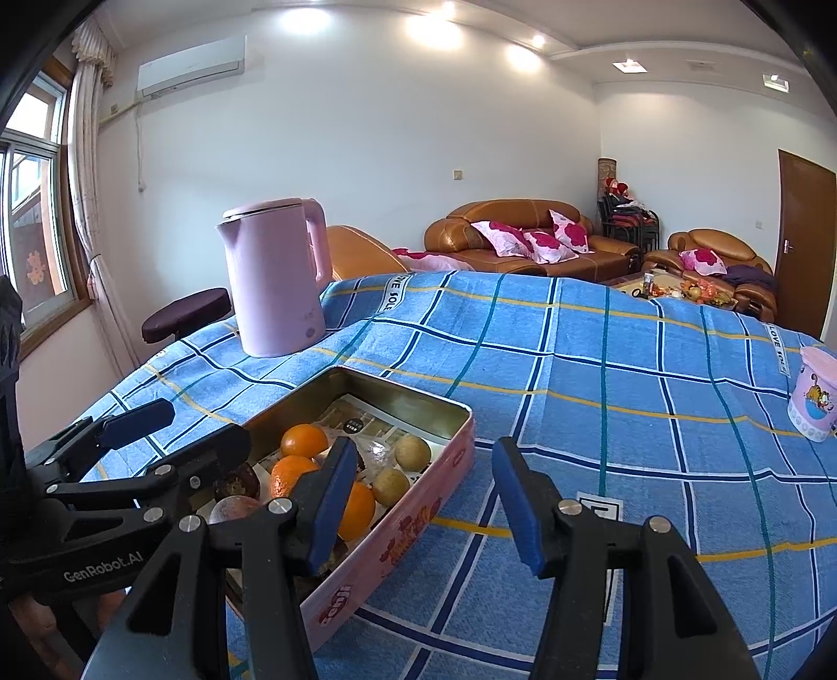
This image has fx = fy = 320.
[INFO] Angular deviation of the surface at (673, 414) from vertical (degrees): 90
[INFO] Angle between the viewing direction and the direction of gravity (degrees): 64
